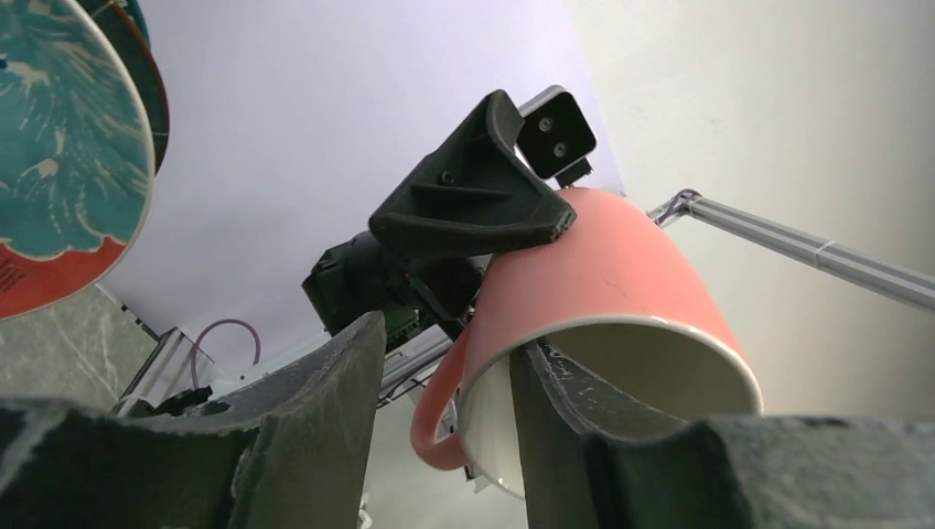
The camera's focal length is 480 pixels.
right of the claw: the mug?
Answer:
Yes.
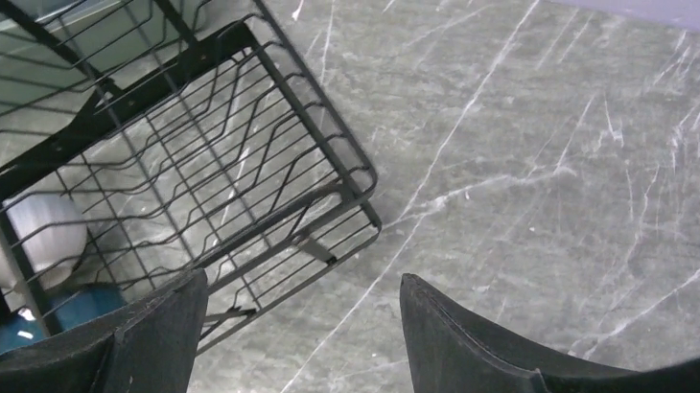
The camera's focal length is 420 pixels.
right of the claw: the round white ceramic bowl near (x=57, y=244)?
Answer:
No.
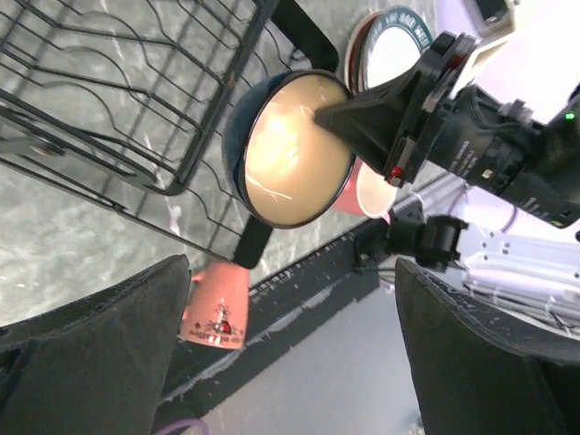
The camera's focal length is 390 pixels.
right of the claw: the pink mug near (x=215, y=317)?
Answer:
No.
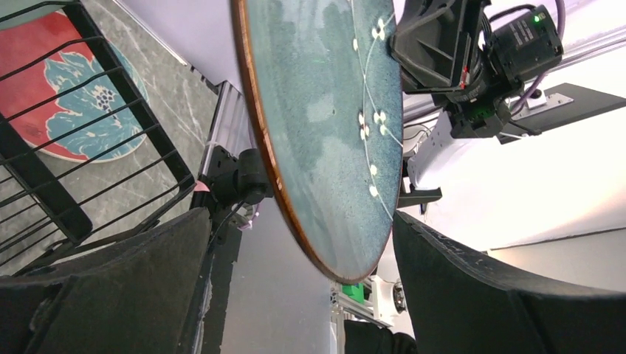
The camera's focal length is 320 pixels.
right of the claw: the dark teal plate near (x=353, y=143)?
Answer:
Yes.
